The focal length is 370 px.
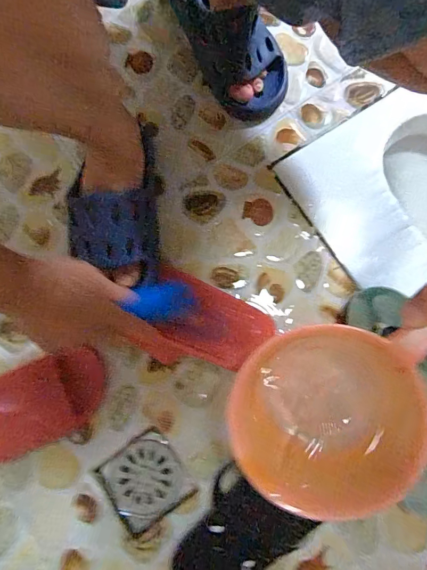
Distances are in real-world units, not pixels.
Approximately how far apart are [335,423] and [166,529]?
0.261 meters

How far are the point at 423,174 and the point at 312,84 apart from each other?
228 millimetres

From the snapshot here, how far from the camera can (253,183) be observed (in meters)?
0.527

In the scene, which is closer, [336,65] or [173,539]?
[173,539]

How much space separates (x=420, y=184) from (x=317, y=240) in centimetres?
23.2

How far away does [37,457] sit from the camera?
459mm

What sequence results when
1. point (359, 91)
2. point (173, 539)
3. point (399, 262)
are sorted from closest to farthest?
point (173, 539), point (399, 262), point (359, 91)

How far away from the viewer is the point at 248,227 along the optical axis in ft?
1.697

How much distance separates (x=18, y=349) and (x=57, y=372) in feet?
0.203

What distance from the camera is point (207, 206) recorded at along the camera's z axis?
0.519m

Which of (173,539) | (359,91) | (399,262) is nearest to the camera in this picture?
(173,539)

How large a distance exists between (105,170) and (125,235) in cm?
8.4

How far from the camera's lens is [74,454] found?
0.463m

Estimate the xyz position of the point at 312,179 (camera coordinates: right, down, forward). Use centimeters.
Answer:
(14.2, -15.0, 52.9)

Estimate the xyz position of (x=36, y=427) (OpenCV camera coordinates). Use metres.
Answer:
(-0.223, 0.179, 0.465)

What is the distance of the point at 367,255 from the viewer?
507 mm

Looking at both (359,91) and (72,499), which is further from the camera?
(359,91)

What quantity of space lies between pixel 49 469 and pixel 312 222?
0.468 metres

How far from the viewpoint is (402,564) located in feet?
1.423

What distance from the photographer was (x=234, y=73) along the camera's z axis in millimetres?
527

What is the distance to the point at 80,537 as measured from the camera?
444mm

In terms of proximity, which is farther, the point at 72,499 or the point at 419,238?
the point at 419,238

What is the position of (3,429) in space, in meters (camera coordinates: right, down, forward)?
(-0.264, 0.182, 0.466)
